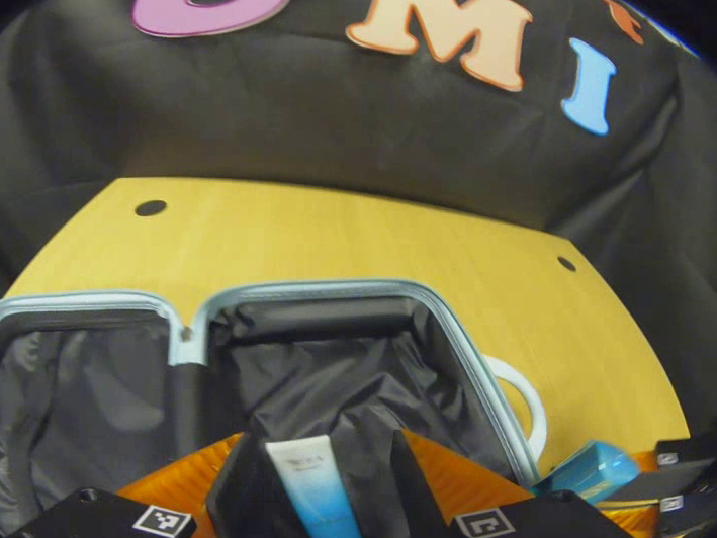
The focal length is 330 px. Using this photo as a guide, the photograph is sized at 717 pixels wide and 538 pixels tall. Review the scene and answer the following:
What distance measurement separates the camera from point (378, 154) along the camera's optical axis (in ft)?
1.84

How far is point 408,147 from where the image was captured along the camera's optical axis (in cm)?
55.5

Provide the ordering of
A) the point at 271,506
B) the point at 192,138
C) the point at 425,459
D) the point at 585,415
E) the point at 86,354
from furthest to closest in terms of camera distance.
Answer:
the point at 192,138
the point at 585,415
the point at 86,354
the point at 271,506
the point at 425,459

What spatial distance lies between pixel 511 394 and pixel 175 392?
0.33m

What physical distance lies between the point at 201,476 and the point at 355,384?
20.5cm

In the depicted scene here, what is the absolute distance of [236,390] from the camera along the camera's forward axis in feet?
0.78

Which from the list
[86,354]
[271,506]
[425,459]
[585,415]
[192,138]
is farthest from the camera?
[192,138]

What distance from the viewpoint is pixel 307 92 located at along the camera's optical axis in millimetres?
454

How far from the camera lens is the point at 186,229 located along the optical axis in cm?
42.7

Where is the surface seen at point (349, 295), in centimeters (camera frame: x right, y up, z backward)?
(-0.8, -2.7, -28.9)

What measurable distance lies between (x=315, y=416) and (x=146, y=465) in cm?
14.5

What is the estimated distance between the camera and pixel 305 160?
1.806 ft

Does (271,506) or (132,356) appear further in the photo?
(132,356)

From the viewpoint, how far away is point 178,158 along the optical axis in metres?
0.49

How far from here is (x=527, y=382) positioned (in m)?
0.27

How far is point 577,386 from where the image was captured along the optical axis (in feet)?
1.14

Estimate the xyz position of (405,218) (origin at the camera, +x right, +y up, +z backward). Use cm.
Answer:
(8.7, 10.6, -59.0)

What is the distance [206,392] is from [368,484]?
149 millimetres

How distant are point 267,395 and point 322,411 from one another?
0.05m

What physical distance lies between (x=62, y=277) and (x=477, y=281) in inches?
23.75

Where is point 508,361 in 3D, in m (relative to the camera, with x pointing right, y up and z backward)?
(0.190, -0.124, -0.358)

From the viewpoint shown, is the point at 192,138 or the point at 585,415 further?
the point at 192,138

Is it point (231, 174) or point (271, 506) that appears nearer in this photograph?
point (271, 506)
